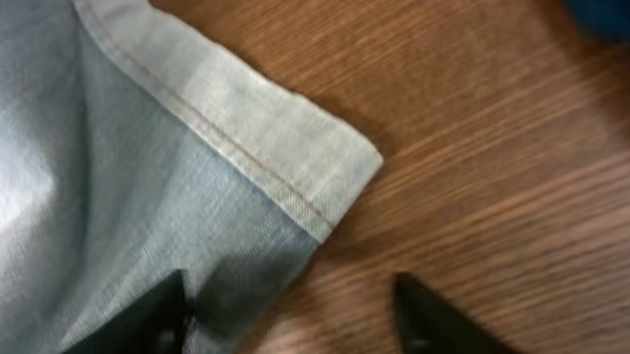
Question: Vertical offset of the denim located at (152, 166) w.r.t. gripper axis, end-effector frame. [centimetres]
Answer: You need 1.2 centimeters up.

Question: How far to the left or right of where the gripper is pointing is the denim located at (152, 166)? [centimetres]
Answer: Roughly 5.7 centimeters left for the denim located at (152, 166).

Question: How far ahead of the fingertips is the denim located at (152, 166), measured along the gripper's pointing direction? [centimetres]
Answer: Around 5.0 centimeters to go.

